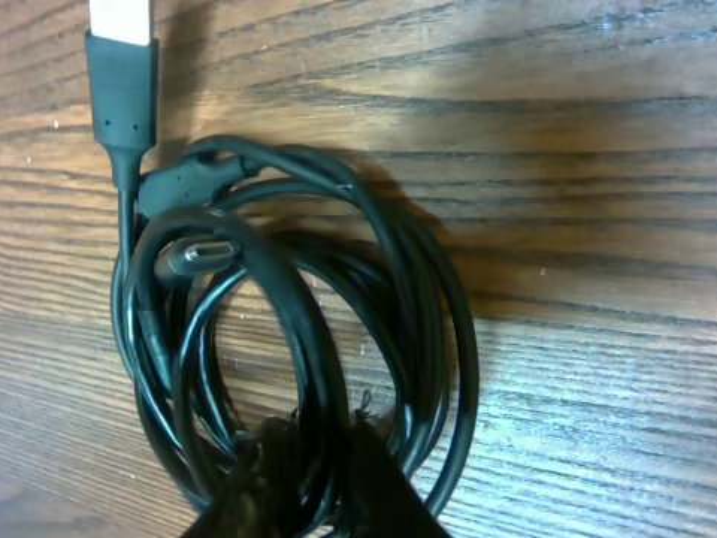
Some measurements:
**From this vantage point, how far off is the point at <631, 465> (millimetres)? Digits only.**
112

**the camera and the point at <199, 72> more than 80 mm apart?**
yes

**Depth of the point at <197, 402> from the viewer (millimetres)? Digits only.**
141

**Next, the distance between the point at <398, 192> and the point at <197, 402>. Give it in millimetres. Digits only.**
86

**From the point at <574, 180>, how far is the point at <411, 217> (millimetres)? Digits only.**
34

